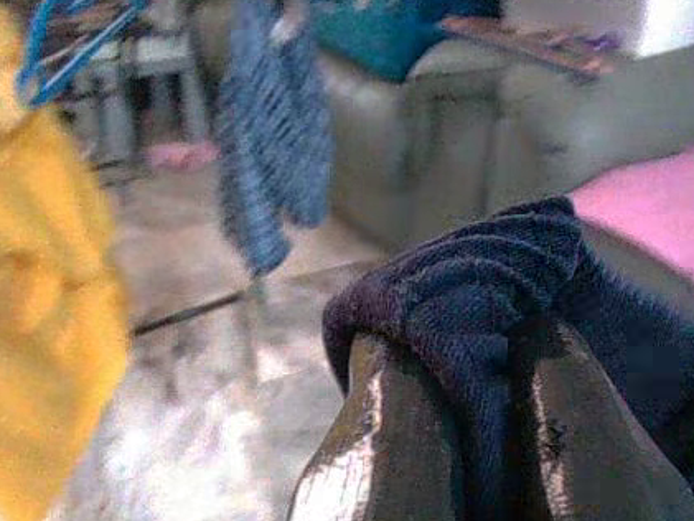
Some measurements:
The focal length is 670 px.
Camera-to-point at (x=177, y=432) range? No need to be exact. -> Judging by eye, the point at (x=177, y=432) is 113cm from the camera.
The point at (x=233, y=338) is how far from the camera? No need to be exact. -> The picture puts the point at (x=233, y=338) at a depth of 133cm.
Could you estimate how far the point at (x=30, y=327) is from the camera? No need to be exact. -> The distance from the camera to the point at (x=30, y=327) is 82cm.
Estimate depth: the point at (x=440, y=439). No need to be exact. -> From the viewpoint of this photo, the point at (x=440, y=439) is 6cm away.
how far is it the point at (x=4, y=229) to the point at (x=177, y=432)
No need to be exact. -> The distance separating the point at (x=4, y=229) and the point at (x=177, y=432) is roughly 48cm.
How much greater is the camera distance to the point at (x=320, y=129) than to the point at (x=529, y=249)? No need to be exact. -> Subtracting the depth of the point at (x=529, y=249) from that of the point at (x=320, y=129) gives 87cm.
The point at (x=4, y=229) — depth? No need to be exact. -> Relative to the camera, the point at (x=4, y=229) sits at a depth of 78cm.
